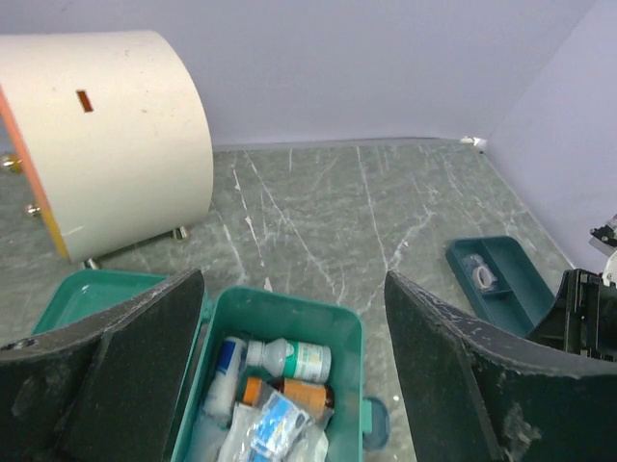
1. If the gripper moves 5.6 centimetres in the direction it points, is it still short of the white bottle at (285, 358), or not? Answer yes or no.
Yes
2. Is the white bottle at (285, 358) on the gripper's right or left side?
Looks like left.
